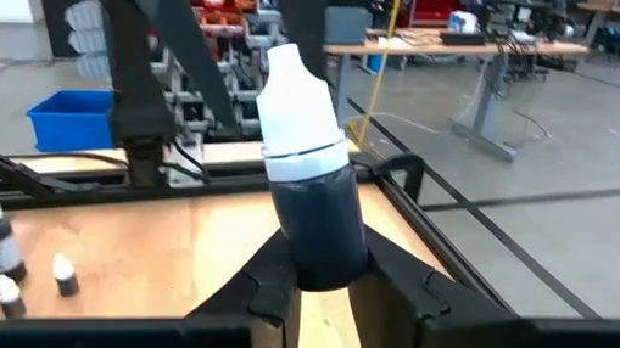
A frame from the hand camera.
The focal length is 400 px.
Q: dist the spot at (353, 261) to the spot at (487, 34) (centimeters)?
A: 274.0 cm.
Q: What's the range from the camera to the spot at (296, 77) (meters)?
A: 0.077 m.
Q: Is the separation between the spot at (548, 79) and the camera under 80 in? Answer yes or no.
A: No.
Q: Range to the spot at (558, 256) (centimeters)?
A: 190.1 cm.
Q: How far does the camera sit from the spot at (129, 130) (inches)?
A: 19.7 in.
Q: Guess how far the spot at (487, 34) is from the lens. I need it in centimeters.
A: 245.1 cm.
